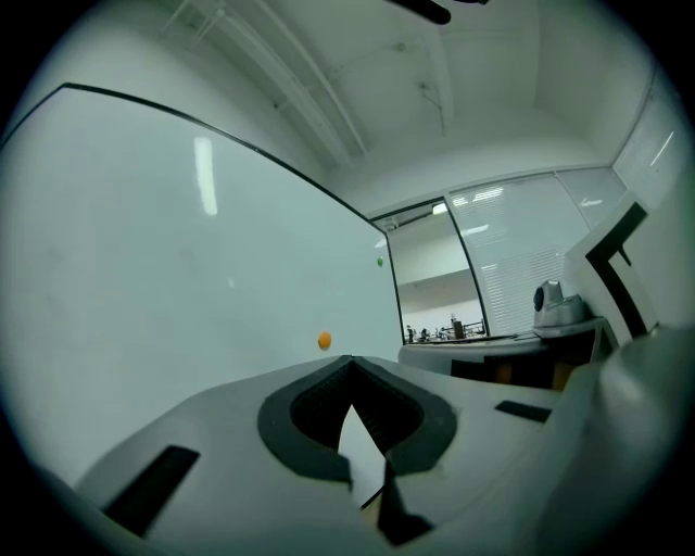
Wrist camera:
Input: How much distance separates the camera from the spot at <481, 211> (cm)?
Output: 113.1 cm
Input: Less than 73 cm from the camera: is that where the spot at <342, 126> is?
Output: No
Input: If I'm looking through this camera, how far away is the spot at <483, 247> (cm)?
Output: 107.5 cm
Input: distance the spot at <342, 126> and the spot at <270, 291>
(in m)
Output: 2.307 m
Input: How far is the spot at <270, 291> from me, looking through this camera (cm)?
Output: 25.3 cm
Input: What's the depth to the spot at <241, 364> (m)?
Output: 0.185 m
